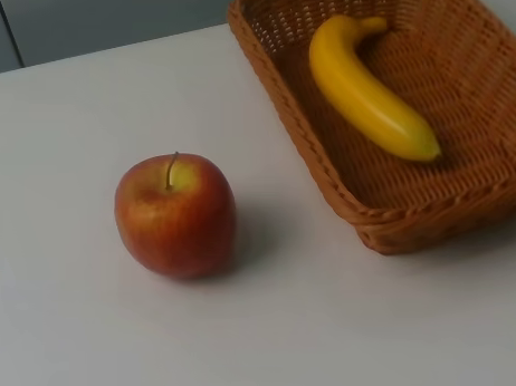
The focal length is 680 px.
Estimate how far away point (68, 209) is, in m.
0.52
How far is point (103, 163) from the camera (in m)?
0.55
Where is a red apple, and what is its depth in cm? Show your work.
Pixel: (174, 215)
Edges: (166, 156), (186, 279)
Span in the image = sqrt((186 - 166)**2 + (279 - 156)**2) = 125 px
Actual span ~ 8.4 cm
Distance from the camera = focal length * actual span / span in the image = 680 * 8.4 / 125 = 45.7 cm
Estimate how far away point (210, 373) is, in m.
0.43
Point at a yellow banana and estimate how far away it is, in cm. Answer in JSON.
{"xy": [370, 86], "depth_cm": 52.7}
